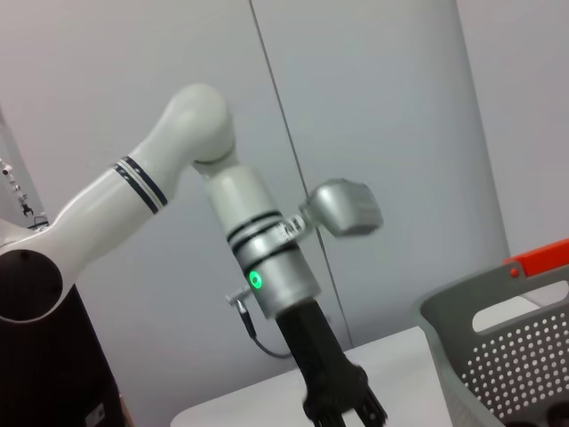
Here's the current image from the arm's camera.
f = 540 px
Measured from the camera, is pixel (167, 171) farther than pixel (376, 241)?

no

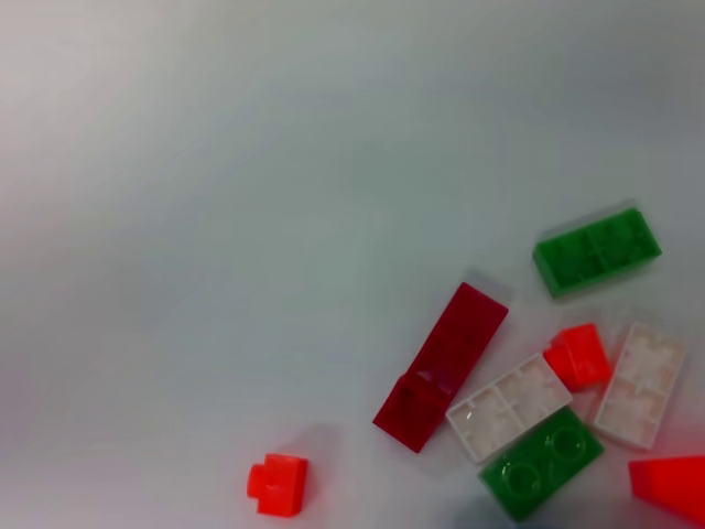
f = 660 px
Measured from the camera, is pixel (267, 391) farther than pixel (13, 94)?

no

